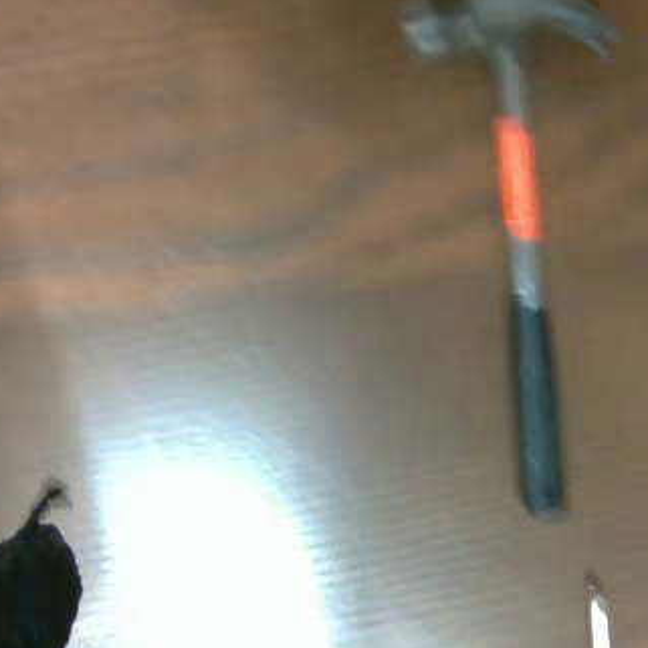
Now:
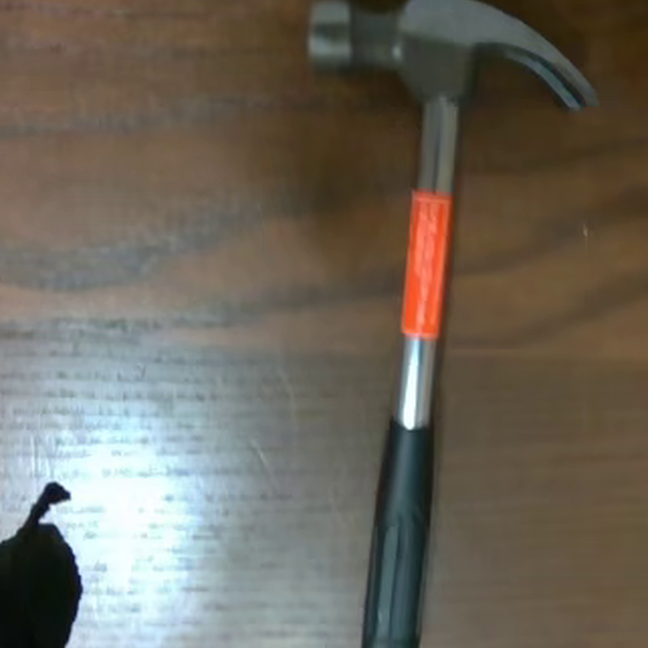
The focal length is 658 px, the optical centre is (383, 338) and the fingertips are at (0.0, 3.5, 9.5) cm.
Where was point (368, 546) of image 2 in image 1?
[508, 411]
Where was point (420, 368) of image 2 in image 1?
[532, 265]
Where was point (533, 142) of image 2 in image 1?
[577, 81]
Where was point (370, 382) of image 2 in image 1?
[490, 288]
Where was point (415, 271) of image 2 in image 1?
[515, 192]
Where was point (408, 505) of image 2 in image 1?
[539, 369]
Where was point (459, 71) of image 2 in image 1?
[521, 43]
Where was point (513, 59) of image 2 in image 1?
[557, 28]
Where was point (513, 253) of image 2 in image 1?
[577, 167]
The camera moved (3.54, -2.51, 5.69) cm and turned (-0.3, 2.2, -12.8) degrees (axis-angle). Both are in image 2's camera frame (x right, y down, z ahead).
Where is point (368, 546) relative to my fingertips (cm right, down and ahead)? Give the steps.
Same point in image 1: (508, 411)
Lens distortion: small
Without the rotation = (508, 411) rotated by (0.3, -2.2, 12.8) degrees = (463, 430)
Shift in y = 430 - 546 = -116 px
Pixels from centre = 430 - 338 = 92 px
Depth = (focal length * move down - pixels from centre * move ahead) / shift = (658 * (-2.51) - 92 * 5.69) / (-116) = (-1651.58 - 523.48) / (-116) = -2175.06 / (-116) = 18.8 cm
Right of the camera = (x - centre x) * depth / focal length = (368 - 383) * 18.8 / 658 = -0.4 cm
Down from the camera = (y - centre y) * depth / focal length = (546 - 338) * 18.8 / 658 = 5.9 cm
Offset = (right, down, depth) - fingertips = (-0.4, 5.9, 18.8) - (0.0, 3.5, 9.5) = (-0.4, 2.4, 9.3) cm
Between the fingers? no
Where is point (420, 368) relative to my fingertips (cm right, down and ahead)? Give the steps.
Same point in image 1: (532, 265)
Lens distortion: small
Without the rotation = (532, 265) rotated by (0.3, -2.2, 12.8) degrees = (519, 294)
Shift in x = 519 - 420 = 99 px
Pixels from centre = 519 - 383 = 136 px
Depth = (focal length * move right - pixels from centre * move ahead) / shift = (658 * 3.54 - 136 * 5.69) / 99 = (2329.32 - 773.84) / 99 = 1555.48 / 99 = 15.7 cm
Right of the camera = (x - centre x) * depth / focal length = (420 - 383) * 15.7 / 658 = 0.9 cm
Down from the camera = (y - centre y) * depth / focal length = (368 - 338) * 15.7 / 658 = 0.7 cm
Offset = (right, down, depth) - fingertips = (0.9, 0.7, 15.7) - (0.0, 3.5, 9.5) = (0.9, -2.8, 6.2) cm
Between the fingers? no
